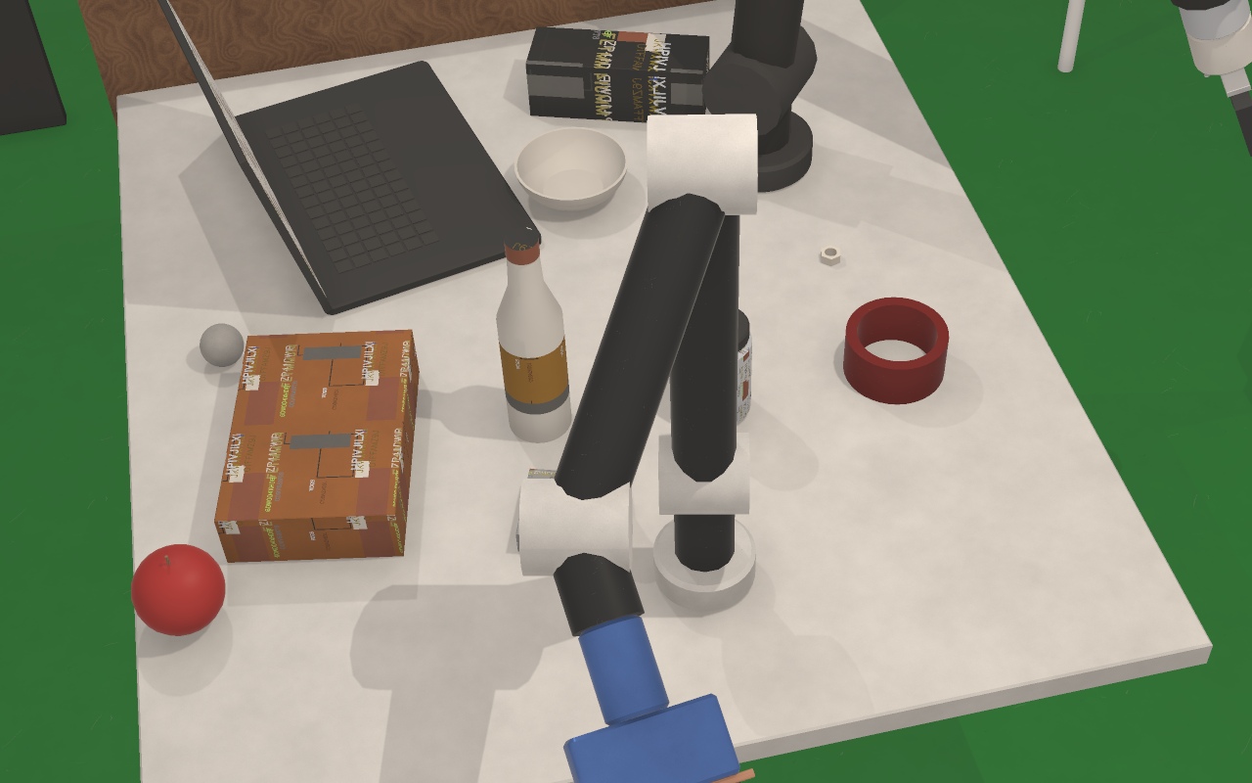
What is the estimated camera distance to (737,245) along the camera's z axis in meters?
1.251

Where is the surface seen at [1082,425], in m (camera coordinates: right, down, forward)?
(0.428, 0.032, 1.654)

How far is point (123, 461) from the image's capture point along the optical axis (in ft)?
8.930

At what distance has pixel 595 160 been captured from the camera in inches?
75.81

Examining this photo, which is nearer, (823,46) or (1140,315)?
(823,46)

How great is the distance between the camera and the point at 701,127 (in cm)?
117.8

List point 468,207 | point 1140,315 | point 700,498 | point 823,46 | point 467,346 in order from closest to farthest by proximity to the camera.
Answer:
point 700,498 → point 467,346 → point 468,207 → point 823,46 → point 1140,315

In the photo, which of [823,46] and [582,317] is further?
[823,46]

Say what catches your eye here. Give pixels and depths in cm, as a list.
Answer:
- nut (827, 253): 182.4 cm
- ball (221, 345): 171.7 cm

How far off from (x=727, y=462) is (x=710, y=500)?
36 mm

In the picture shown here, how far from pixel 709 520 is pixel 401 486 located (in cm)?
29.6

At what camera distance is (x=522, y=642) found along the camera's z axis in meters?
1.508

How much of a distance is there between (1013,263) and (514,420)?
1.521 m

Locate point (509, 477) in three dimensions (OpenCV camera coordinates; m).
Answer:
(-0.108, 0.079, 1.636)

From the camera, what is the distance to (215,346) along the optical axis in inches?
67.60

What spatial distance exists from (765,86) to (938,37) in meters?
1.703

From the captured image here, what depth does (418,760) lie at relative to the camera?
1.432m

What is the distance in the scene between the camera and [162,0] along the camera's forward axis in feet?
5.901
